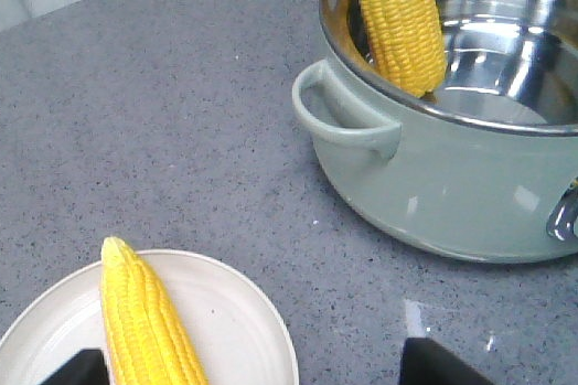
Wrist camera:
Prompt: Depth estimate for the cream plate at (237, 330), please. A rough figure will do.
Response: 36cm.

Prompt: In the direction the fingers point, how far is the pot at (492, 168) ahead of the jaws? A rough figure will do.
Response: 18cm from the fingertips.

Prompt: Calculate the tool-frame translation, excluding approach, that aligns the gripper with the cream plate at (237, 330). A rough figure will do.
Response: Shift 1cm to the left and 12cm down.

